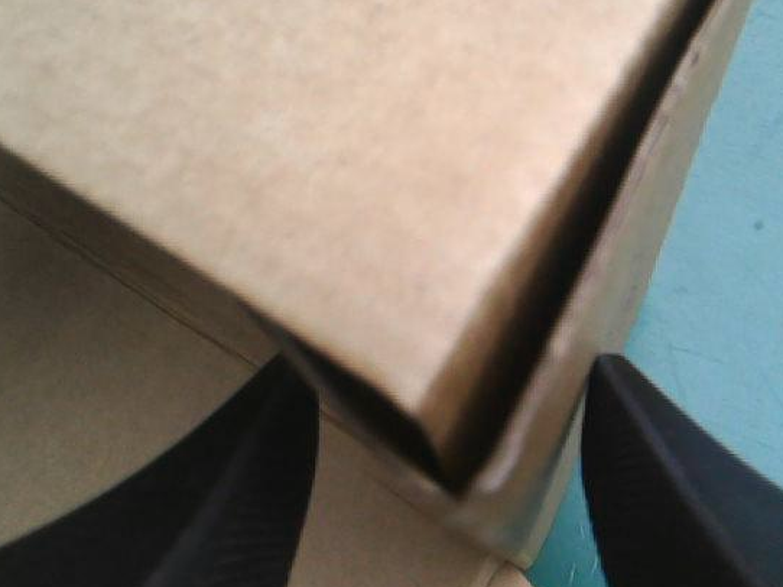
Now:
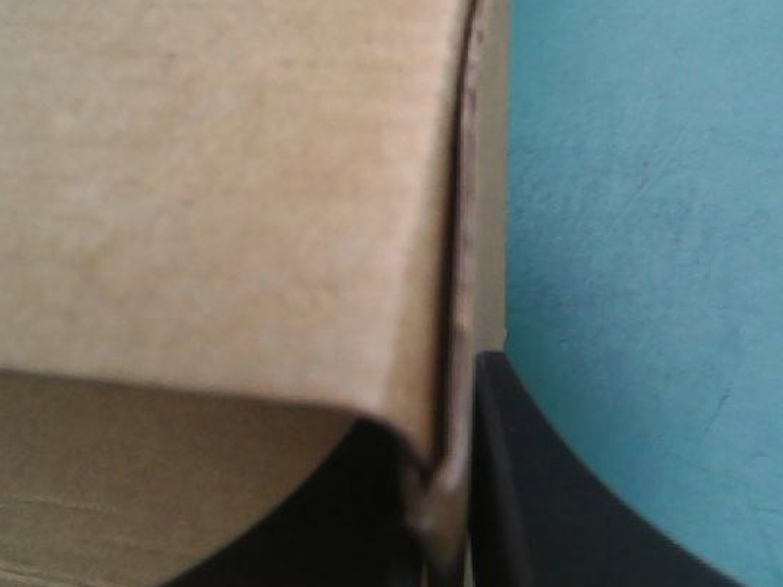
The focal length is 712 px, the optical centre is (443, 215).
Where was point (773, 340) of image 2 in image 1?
[713, 177]
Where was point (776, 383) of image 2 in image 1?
[710, 219]
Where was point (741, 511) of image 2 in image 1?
[654, 345]
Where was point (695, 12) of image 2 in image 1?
out of view
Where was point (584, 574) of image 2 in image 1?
on the gripper
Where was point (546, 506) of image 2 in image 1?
on the gripper
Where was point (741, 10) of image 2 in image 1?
out of view
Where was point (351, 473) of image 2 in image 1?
on the gripper
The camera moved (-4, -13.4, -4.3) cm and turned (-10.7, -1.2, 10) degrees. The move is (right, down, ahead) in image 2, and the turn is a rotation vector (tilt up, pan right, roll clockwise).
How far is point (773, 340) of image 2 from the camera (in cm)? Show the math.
Same point in image 1: (713, 177)
Lens distortion: small
With the camera's turn undone = (713, 177) rotated by (10.7, 1.2, -10) degrees = (717, -10)
Disparity in y = -10 - 340 = -350 px
Pixels from centre = -10 - 215 = -225 px
Depth = (focal length · move down - pixels from centre · move ahead) / disparity = (712 · (-13.4) - (-225) · (-4.3)) / (-350) = (-9540.8 - 967.5) / (-350) = -10508.3 / (-350) = 30.0 cm
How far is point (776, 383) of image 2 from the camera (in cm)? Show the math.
Same point in image 1: (710, 219)
Lens distortion: small
With the camera's turn undone = (710, 219) rotated by (10.7, 1.2, -10) degrees = (718, 35)
Disparity in y = 35 - 383 = -348 px
Pixels from centre = 35 - 215 = -180 px
Depth = (focal length · move down - pixels from centre · move ahead) / disparity = (712 · (-13.4) - (-180) · (-4.3)) / (-348) = (-9540.8 - 774) / (-348) = -10314.8 / (-348) = 29.6 cm
